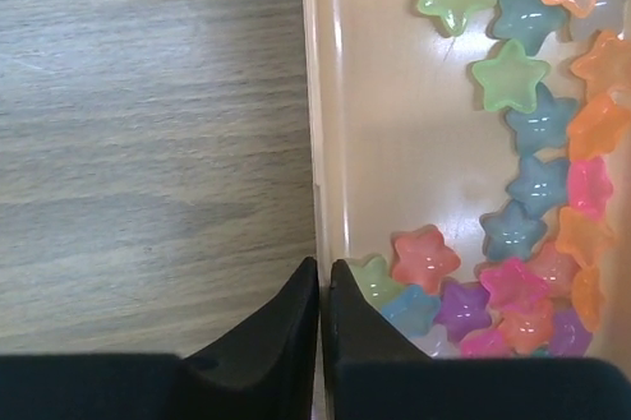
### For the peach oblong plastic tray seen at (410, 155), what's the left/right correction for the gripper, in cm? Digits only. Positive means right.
2.7

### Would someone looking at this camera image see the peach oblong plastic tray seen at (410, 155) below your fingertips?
no

